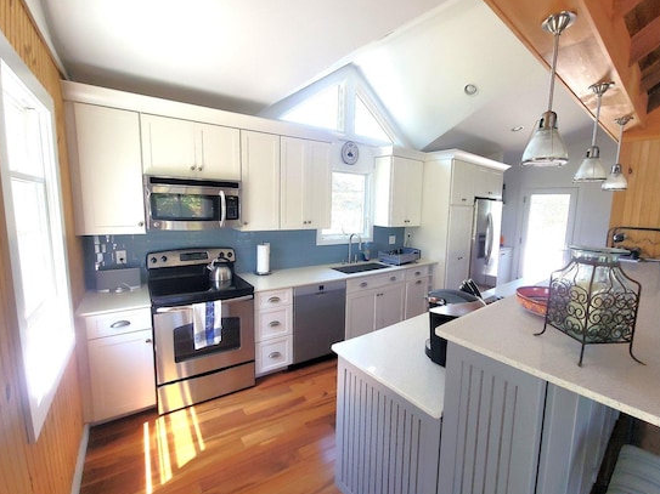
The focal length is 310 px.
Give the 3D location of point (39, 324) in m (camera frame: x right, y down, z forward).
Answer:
(-1.46, 0.39, 1.68)

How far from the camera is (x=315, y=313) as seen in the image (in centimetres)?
295

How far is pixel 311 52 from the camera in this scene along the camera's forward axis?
2267 mm

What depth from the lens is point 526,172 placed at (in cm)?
554

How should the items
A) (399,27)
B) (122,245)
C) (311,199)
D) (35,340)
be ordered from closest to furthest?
(35,340) → (399,27) → (122,245) → (311,199)

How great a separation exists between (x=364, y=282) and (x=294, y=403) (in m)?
1.29

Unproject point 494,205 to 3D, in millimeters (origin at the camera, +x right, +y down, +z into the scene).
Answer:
(2386, -600, 4400)

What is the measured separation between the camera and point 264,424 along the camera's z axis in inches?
89.8

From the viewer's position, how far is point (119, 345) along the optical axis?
218 cm

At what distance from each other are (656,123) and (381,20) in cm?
328

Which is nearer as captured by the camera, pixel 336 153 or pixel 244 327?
pixel 244 327

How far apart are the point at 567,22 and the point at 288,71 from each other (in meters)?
1.94

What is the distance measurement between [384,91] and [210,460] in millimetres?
3901

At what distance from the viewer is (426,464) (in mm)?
1160

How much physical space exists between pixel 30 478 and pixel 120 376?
40.7 inches

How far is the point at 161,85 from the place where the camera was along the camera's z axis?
249cm

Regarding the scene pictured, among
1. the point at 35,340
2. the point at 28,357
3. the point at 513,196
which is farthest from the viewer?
the point at 513,196

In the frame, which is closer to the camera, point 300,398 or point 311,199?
point 300,398

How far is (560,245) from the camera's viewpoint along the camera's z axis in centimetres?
530

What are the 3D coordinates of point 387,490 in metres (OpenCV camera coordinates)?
(0.25, 1.04, 1.34)

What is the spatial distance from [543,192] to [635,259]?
2.88 meters

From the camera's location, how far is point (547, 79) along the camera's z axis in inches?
121

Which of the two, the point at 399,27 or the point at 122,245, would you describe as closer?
the point at 399,27
